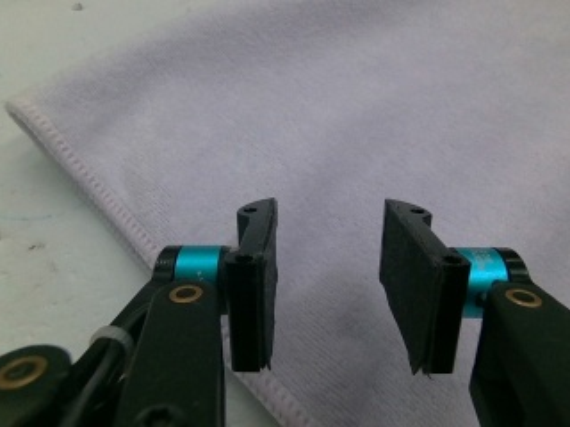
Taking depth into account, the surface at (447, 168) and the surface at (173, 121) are 11.1 centimeters apart.
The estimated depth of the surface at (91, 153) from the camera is 14.2 centimeters.
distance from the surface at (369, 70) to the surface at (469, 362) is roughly 13.6 centimeters
